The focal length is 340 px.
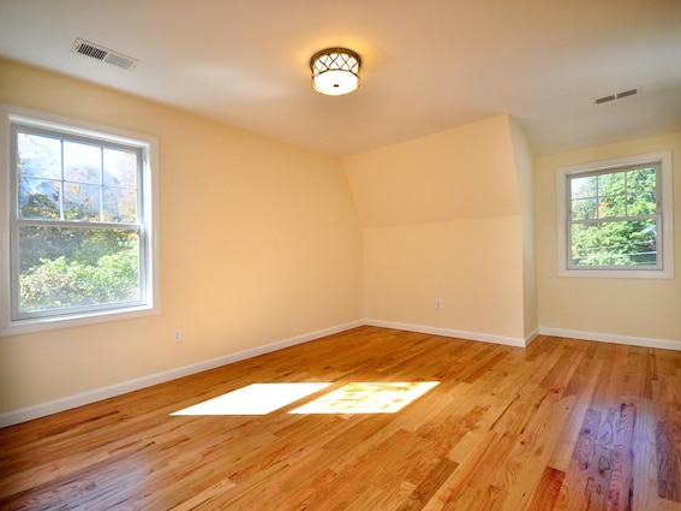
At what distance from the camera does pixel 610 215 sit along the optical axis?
13.6 feet

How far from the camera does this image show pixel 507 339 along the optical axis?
4.08 m

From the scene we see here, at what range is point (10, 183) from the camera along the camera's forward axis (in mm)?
2431

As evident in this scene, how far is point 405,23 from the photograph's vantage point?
203cm

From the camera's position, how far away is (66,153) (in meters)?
2.72

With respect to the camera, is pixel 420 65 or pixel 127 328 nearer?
pixel 420 65

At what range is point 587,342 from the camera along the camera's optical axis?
412cm

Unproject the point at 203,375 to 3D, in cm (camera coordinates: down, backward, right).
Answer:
(113, -326, -129)

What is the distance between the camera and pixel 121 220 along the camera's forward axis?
2.99m

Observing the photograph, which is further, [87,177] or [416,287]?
[416,287]

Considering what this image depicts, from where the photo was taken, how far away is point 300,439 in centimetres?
211

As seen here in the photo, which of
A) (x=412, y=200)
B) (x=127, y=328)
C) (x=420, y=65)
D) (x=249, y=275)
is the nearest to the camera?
(x=420, y=65)

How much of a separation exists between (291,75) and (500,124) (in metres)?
2.17

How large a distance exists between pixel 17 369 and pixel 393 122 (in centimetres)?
371

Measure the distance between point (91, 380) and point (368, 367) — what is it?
7.63ft

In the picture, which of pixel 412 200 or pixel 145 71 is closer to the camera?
pixel 145 71

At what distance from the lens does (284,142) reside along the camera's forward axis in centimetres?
417

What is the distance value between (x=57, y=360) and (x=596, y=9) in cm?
421

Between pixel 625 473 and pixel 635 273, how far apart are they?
3.16 m

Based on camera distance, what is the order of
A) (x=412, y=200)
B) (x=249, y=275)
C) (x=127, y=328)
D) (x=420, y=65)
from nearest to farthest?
(x=420, y=65) → (x=127, y=328) → (x=249, y=275) → (x=412, y=200)

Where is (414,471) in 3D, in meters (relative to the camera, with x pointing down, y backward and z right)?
(1.11, -1.75, 0.39)

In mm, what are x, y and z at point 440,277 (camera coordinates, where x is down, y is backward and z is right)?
(298, -4695, 1381)

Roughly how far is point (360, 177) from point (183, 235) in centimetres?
261
